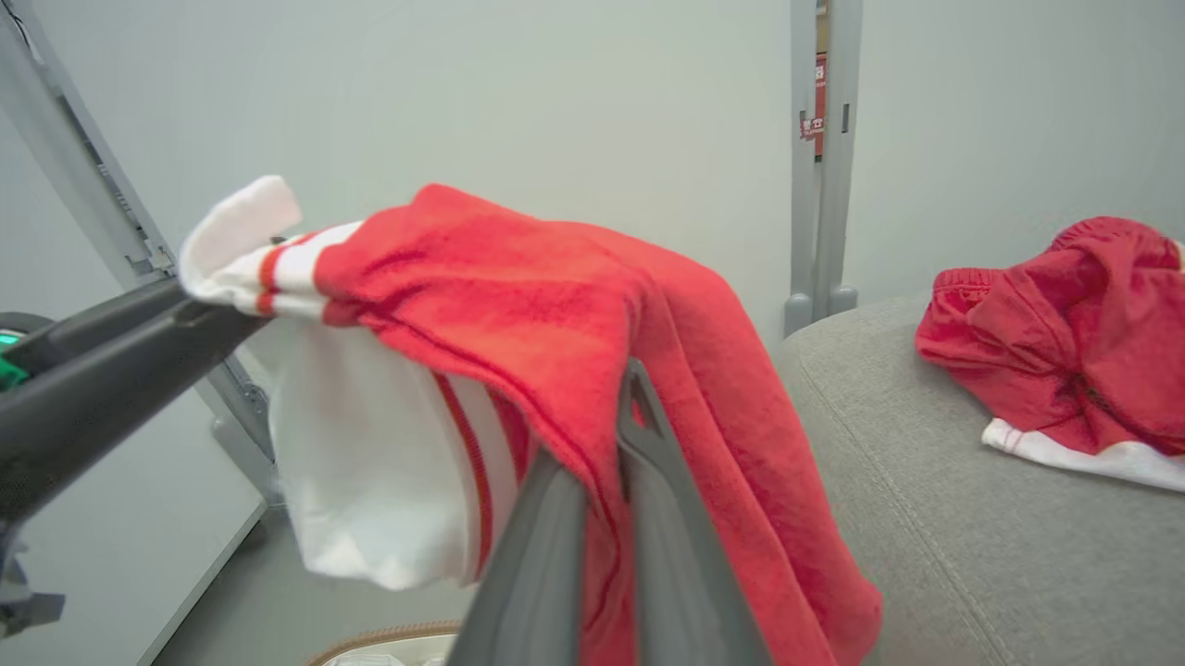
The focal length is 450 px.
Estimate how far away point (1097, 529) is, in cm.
20.8
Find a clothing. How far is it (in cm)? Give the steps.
Pixel: (1051, 331)
Opposite edges: (1050, 246), (1050, 463)
Apparent span = 463 - 246 = 217 px
Real span: about 12.4 cm
Depth = focal length * real span / apparent span = 450 * 12.4 / 217 = 25.7 cm
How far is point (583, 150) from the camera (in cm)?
61.3
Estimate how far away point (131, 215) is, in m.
0.627
